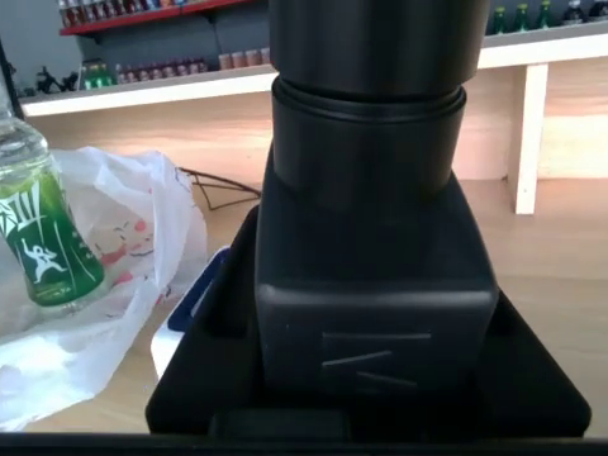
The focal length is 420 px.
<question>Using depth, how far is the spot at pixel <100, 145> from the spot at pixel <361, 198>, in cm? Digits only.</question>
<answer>83.7</answer>
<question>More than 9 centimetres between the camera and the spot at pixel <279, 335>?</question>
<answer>no</answer>
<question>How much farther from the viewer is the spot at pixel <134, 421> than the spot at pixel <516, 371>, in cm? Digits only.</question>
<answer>23.1</answer>
